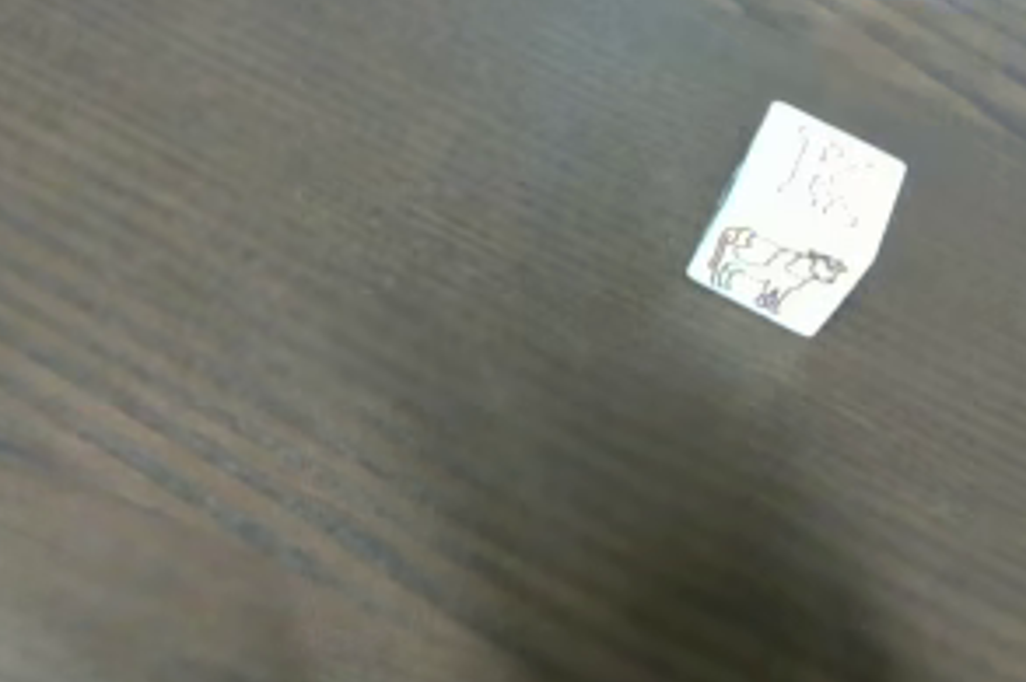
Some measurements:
<question>What would you say the width of the block at column 793, row 239 is (cm)? Number only.</question>
<answer>3.1</answer>
